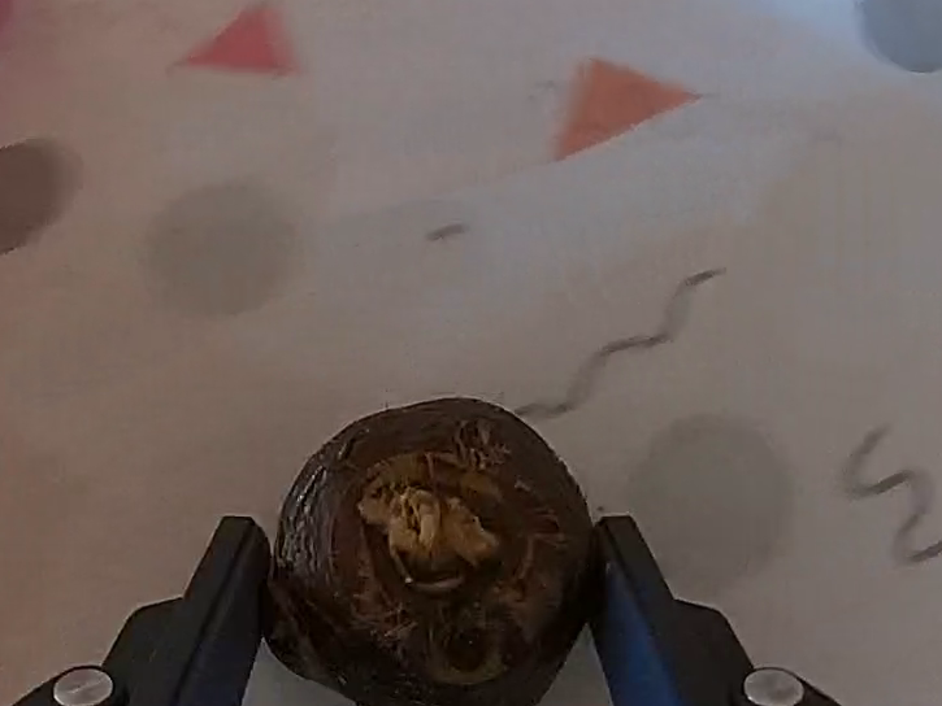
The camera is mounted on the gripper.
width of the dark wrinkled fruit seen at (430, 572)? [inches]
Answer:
About 2 inches
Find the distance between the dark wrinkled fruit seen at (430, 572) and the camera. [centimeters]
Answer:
About 10 centimeters
